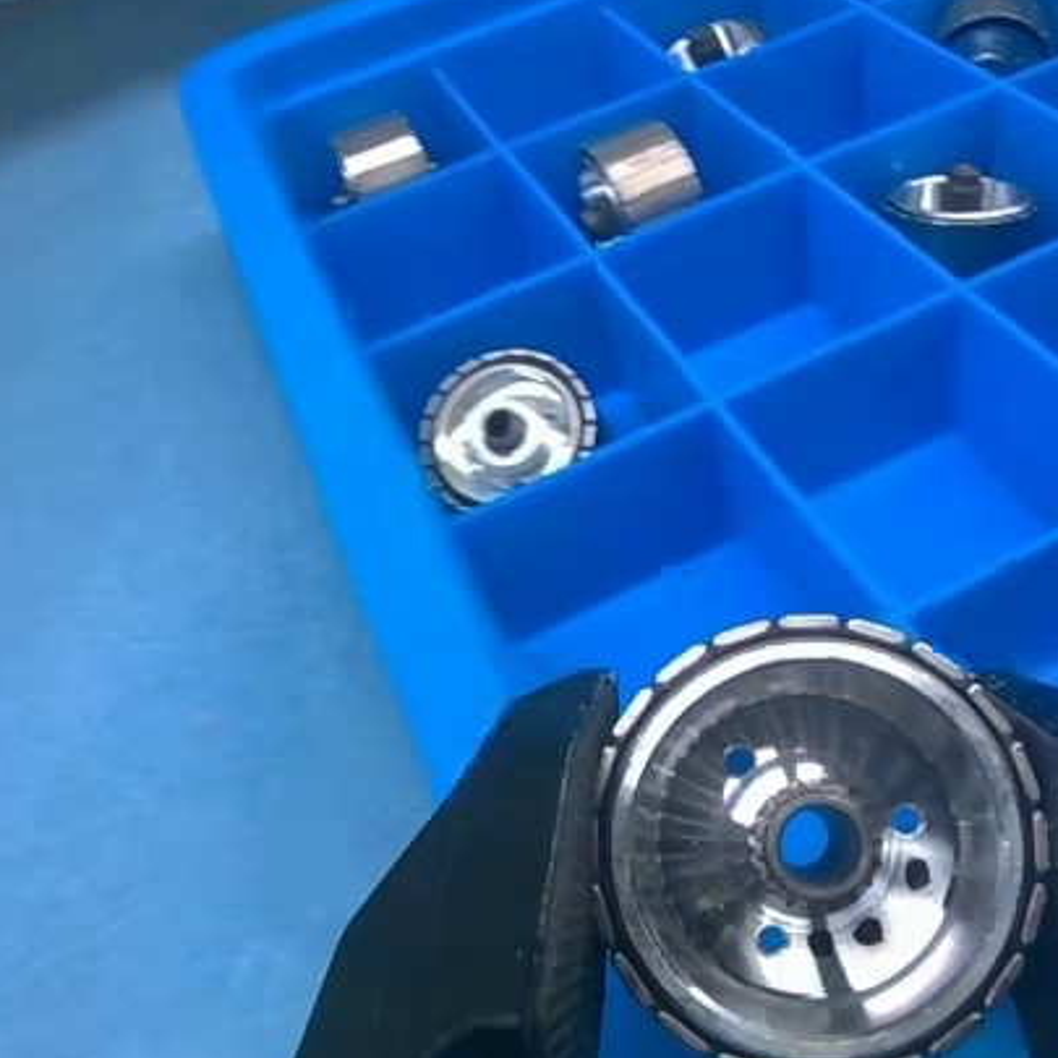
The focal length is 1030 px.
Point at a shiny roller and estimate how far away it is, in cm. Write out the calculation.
Position in the image: (818, 889)
Endpoints: (604, 851), (1046, 851)
Size in pixels = 1046 - 604 = 442 px
Actual size: about 3.4 cm
Depth = focal length * actual size / size in pixels = 1030 * 3.4 / 442 = 7.9 cm
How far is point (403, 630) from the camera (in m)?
0.14
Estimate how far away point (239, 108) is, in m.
0.24
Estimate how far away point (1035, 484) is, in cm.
18.6
